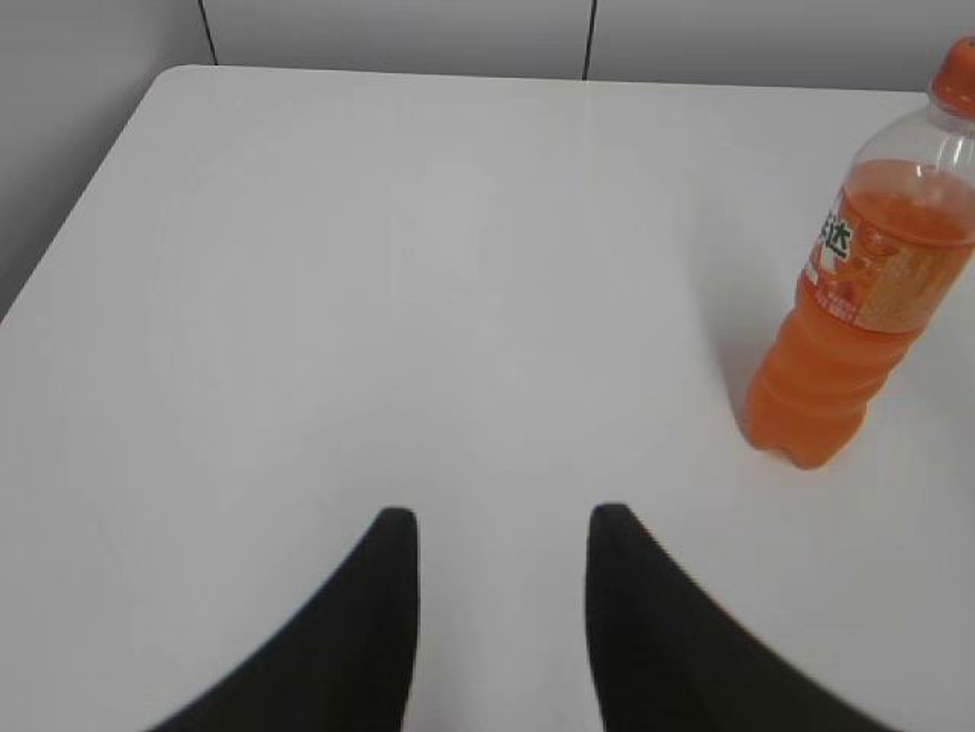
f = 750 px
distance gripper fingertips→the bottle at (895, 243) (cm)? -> 26.7 cm
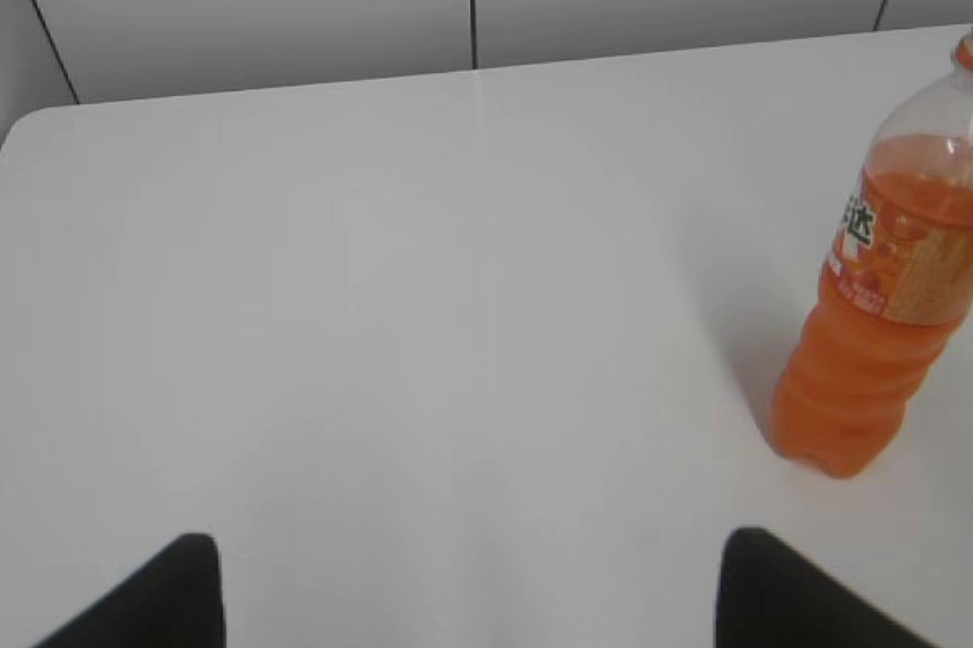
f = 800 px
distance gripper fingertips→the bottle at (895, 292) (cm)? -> 28.2 cm
